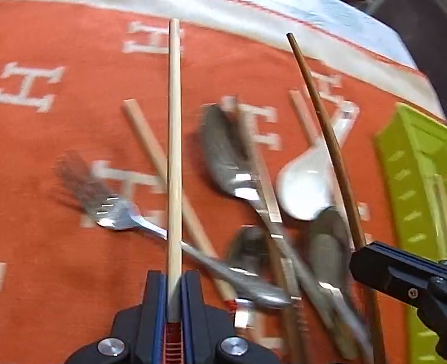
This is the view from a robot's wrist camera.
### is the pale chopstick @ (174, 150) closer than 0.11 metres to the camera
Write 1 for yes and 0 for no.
0

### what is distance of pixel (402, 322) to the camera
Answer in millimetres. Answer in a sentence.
From where the picture was taken, pixel (402, 322) is about 242 millimetres away.

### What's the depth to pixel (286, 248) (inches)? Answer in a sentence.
From the lens, pixel (286, 248) is about 8.8 inches away.

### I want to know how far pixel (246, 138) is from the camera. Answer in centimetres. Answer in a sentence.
The depth of pixel (246, 138) is 25.5 centimetres.

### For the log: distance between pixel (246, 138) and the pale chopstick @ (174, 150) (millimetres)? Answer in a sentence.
The pale chopstick @ (174, 150) lies at a distance from pixel (246, 138) of about 121 millimetres.

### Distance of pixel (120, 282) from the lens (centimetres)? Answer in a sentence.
The range from the camera to pixel (120, 282) is 17.7 centimetres.

